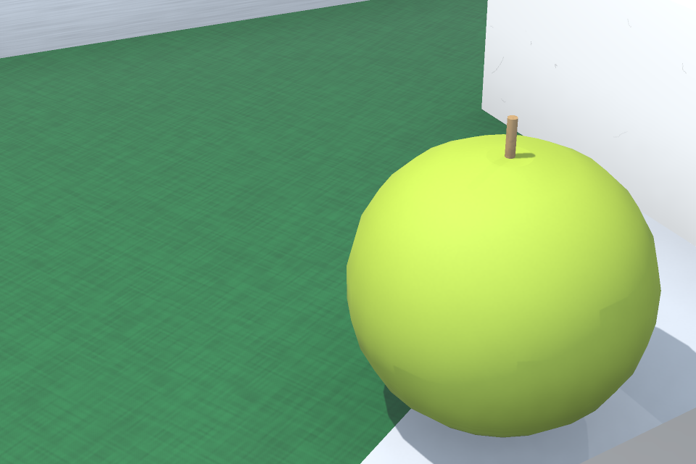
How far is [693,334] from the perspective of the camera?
344 millimetres

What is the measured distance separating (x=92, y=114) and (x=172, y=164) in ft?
0.186

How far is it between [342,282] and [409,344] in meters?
0.096

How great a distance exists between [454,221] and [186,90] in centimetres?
24.8

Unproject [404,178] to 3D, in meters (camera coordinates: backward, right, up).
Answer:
(-0.289, 0.014, 0.013)

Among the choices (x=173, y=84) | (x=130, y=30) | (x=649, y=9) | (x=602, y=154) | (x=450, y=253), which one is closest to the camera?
(x=450, y=253)

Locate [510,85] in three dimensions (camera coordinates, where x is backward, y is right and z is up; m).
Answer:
(-0.455, 0.062, 0.056)

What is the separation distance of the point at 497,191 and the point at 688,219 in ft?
0.447

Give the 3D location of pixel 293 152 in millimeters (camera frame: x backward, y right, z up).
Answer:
(-445, -20, 30)

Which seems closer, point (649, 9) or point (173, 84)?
point (649, 9)

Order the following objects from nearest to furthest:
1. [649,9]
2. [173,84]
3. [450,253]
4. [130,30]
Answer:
[450,253], [649,9], [173,84], [130,30]

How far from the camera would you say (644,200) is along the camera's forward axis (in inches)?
15.85

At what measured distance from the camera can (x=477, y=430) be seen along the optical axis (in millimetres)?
286

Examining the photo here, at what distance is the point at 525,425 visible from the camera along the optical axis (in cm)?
28.2

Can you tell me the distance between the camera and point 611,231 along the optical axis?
27.3 centimetres

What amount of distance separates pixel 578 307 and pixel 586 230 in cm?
1.8

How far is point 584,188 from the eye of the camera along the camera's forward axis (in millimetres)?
278

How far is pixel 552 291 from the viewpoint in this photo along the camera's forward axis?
26.4 cm

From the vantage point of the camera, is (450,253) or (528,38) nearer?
(450,253)

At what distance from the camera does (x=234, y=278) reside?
37.1cm

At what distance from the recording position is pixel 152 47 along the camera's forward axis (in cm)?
53.6

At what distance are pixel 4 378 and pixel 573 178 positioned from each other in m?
0.164
